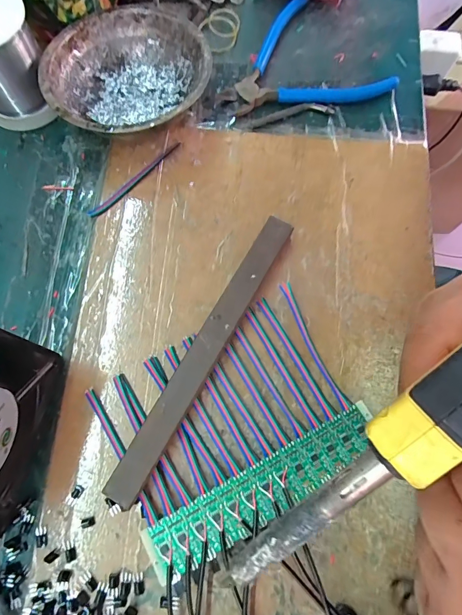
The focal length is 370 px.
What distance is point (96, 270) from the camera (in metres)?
0.274

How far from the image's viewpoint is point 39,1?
29.6 centimetres

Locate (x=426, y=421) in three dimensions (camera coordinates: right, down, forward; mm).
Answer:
(67, 40, 128)

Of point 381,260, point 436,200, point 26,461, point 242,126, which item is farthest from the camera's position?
point 436,200

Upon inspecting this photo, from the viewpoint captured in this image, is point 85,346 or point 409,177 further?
point 409,177

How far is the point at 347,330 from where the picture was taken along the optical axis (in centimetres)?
26.8

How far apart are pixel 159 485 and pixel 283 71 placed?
0.352m

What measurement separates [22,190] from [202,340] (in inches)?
7.79

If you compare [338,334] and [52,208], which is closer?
[338,334]

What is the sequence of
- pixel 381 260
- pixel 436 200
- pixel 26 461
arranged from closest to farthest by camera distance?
pixel 26 461 < pixel 381 260 < pixel 436 200

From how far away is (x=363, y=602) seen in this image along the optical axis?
0.216 metres

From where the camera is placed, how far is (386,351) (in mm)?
264

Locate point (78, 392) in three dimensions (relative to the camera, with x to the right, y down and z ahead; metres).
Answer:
(-0.105, 0.059, 0.248)

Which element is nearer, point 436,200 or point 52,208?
point 52,208

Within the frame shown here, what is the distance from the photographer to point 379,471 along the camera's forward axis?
0.454 feet

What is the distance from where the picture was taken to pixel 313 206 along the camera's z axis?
0.983 feet

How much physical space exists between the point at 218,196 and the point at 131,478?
0.706 ft

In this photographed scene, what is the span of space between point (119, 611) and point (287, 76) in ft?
1.386

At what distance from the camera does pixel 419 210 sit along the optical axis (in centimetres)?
30.3

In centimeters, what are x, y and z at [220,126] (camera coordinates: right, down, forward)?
(-0.9, -15.3, 32.1)

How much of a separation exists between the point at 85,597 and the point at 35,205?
0.279 m

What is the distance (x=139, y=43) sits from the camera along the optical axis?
0.326 m

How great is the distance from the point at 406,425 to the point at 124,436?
17.8 cm
